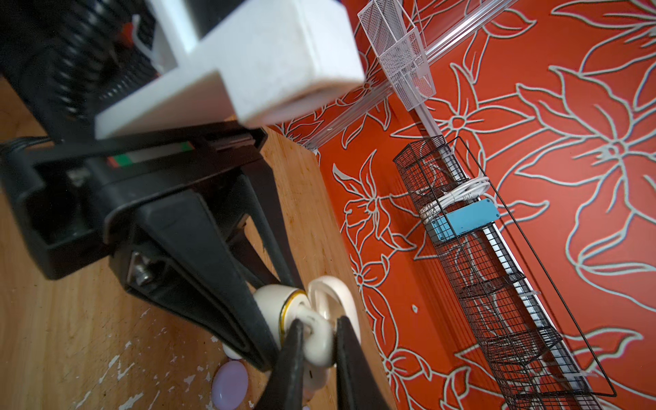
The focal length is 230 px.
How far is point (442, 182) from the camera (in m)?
0.654
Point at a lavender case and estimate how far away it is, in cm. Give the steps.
Pixel: (229, 383)
Edge pixels: (212, 383), (248, 386)
Span in pixels = √((248 - 212)² + (386 - 383)²) = 36 px
Physical span ≈ 4.8 cm
Distance = focal length × physical span / span in pixels = 230 × 4.8 / 36 = 30.7 cm
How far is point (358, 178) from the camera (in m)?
0.816
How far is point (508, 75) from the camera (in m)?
0.605
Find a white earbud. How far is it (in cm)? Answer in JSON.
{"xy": [319, 343], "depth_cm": 8.9}
